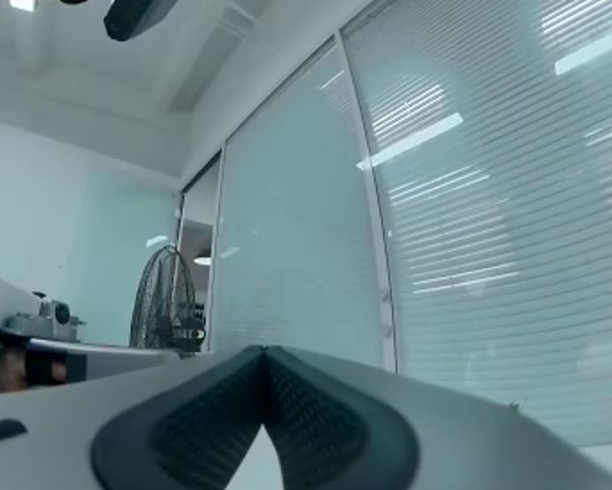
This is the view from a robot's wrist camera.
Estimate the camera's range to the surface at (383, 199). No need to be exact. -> Depth: 80 cm.
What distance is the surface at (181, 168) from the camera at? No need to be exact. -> It's 237 cm away.
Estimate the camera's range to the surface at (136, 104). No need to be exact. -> I'd estimate 219 cm.
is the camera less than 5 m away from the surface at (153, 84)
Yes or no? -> yes
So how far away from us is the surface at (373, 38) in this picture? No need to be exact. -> Depth: 91 cm.
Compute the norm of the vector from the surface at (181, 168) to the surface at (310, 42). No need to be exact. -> It's about 177 cm.
